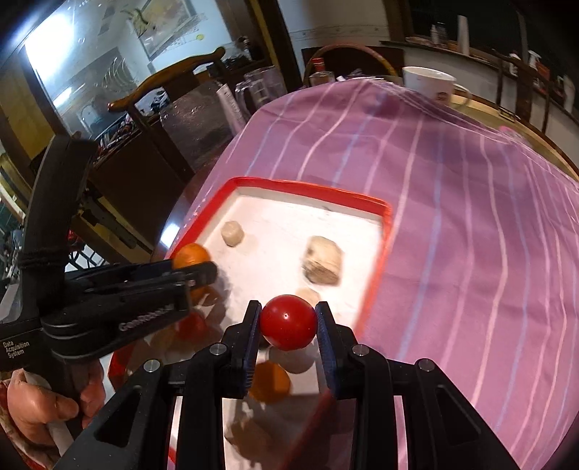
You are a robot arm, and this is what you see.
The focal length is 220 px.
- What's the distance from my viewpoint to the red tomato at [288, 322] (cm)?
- 10.1 centimetres
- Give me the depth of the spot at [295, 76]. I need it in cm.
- 130.9 centimetres
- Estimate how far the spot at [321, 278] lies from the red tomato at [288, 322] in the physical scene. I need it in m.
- 0.090 metres
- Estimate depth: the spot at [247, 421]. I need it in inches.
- 5.5 inches
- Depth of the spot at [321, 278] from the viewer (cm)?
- 18.6 centimetres
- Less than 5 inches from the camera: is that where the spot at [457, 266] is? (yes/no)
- no
